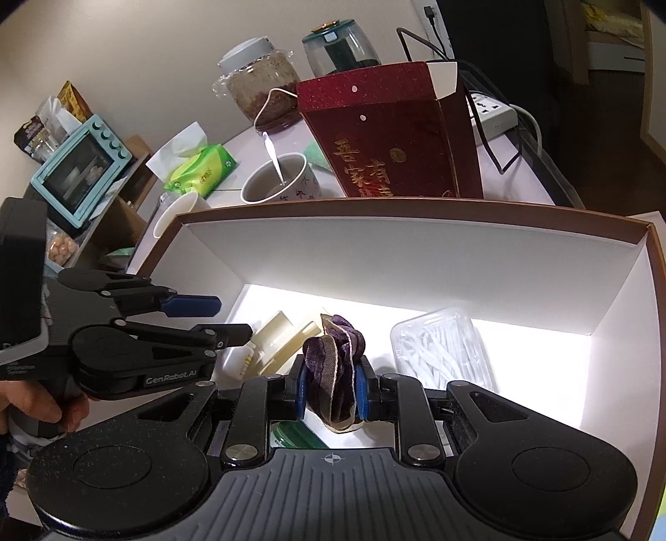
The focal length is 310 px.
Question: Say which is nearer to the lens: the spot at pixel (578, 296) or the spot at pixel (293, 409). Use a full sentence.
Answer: Of the two, the spot at pixel (578, 296) and the spot at pixel (293, 409), the one nearest the camera is the spot at pixel (293, 409).

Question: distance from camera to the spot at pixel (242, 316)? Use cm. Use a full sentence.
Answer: From the viewpoint of this photo, the spot at pixel (242, 316) is 31.5 centimetres away.

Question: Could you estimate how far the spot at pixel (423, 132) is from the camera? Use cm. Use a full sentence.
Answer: From the lens, the spot at pixel (423, 132) is about 16.4 centimetres away.

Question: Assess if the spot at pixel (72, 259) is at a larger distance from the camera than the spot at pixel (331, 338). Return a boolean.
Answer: true

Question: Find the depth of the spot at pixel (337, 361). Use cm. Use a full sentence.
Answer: The distance from the camera to the spot at pixel (337, 361) comes out to 11.7 centimetres.

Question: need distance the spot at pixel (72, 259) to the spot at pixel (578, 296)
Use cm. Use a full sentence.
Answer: Going straight from the spot at pixel (72, 259) to the spot at pixel (578, 296) covers 120.6 centimetres.

